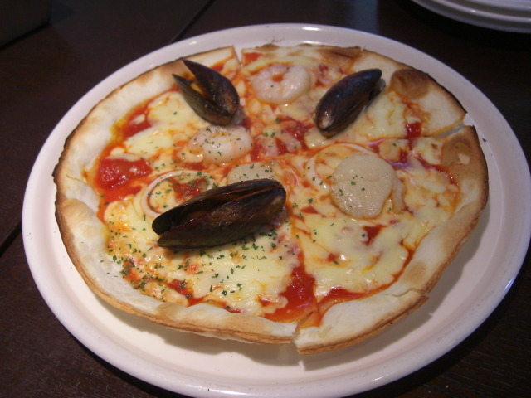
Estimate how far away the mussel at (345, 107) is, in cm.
37.1
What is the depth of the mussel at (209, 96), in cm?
38.1
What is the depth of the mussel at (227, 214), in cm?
31.2
